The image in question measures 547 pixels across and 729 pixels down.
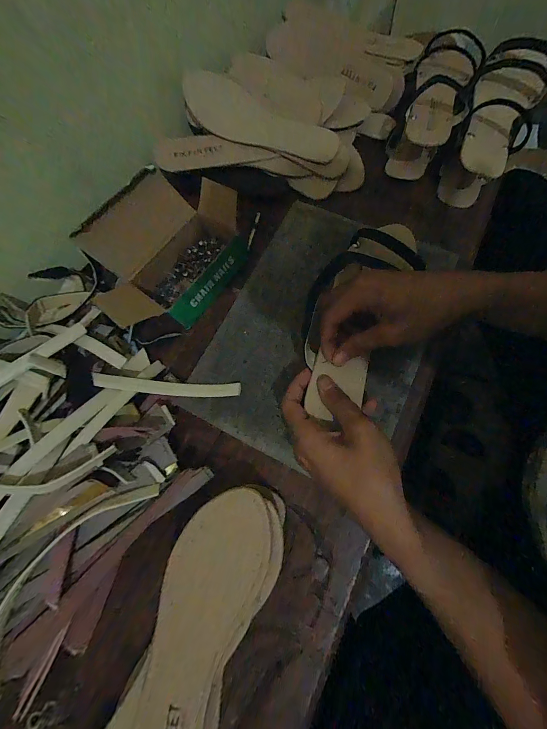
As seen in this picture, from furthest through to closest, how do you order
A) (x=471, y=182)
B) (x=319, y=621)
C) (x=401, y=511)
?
(x=471, y=182), (x=319, y=621), (x=401, y=511)

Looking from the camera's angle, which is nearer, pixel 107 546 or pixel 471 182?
pixel 107 546

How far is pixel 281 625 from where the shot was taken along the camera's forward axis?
0.976 ft

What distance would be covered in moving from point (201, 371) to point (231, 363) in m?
0.03

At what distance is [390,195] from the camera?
14.79 inches

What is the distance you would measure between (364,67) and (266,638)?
682mm

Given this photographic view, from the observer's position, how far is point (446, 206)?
0.36m

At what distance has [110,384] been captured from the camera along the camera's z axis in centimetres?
33.1

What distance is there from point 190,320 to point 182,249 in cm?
9.5

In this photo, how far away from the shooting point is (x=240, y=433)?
32.2 centimetres

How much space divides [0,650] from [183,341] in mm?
276

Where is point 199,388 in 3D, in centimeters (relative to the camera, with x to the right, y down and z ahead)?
(-7.5, 2.0, 33.8)

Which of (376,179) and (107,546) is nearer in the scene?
(107,546)

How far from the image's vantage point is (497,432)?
0.37 metres

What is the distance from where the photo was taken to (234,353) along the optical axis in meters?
0.35

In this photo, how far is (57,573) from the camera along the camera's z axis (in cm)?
30.2

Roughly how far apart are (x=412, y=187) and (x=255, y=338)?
291mm

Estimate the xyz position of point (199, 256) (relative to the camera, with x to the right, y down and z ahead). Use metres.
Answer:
(-0.093, -0.141, 0.386)

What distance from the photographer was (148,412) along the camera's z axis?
1.088 ft

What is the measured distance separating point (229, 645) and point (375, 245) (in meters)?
0.37

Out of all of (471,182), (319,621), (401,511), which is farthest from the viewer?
(471,182)

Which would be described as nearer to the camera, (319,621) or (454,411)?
(319,621)

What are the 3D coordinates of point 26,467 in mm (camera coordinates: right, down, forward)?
(-195, 77, 286)
